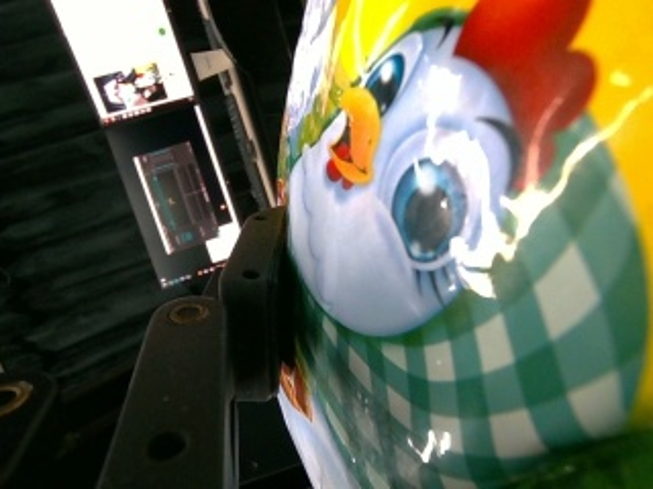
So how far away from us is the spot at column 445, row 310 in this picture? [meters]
0.06 m
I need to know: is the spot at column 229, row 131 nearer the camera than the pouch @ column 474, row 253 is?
No
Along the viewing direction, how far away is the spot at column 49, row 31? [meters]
2.14 m
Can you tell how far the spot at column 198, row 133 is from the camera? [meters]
1.76 m
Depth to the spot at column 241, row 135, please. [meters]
1.60 m
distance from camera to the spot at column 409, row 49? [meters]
0.06 m
